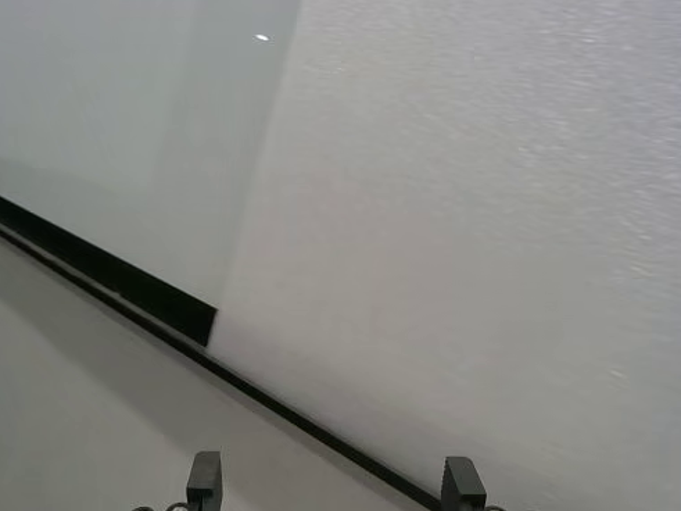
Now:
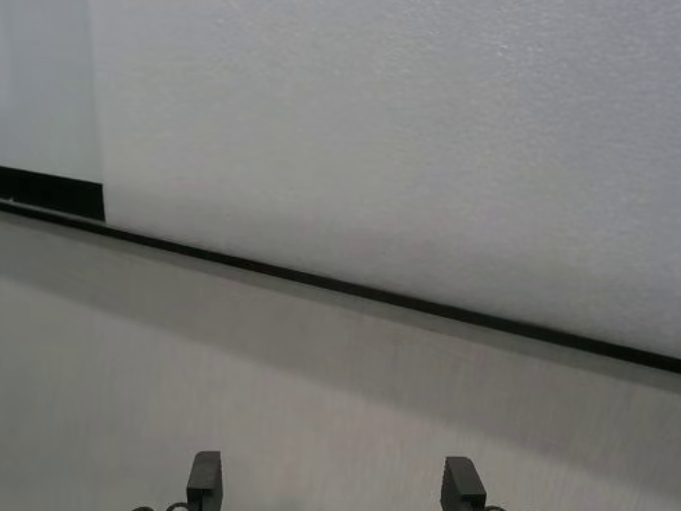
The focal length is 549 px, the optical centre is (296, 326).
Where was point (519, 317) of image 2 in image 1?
[405, 473]
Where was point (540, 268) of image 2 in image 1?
[432, 428]
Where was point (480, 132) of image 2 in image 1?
[397, 283]
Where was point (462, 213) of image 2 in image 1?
[367, 355]
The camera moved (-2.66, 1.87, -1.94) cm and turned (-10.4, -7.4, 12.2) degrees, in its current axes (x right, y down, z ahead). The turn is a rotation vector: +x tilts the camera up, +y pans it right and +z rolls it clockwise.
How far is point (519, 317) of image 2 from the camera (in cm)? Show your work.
Match in image 1: (405, 473)
Lens distortion: small
Without the rotation = (405, 473) rotated by (10.4, 7.4, -12.2) degrees = (495, 340)
Disparity in x = 495 - 519 = -24 px
Pixels from centre = 495 - 296 = 199 px
Depth = (focal length · move right - pixels from centre · move ahead) / disparity = (549 · (-2.66) - 199 · (-1.94)) / (-24) = (-1460.34 - (-386.06)) / (-24) = -1074.28 / (-24) = 44.8 cm
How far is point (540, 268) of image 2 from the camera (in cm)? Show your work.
Match in image 1: (432, 428)
Lens distortion: small
Without the rotation = (432, 428) rotated by (10.4, 7.4, -12.2) degrees = (516, 290)
Disparity in x = 516 - 540 = -24 px
Pixels from centre = 516 - 296 = 220 px
Depth = (focal length · move right - pixels from centre · move ahead) / disparity = (549 · (-2.66) - 220 · (-1.94)) / (-24) = (-1460.34 - (-426.8)) / (-24) = -1033.54 / (-24) = 43.1 cm
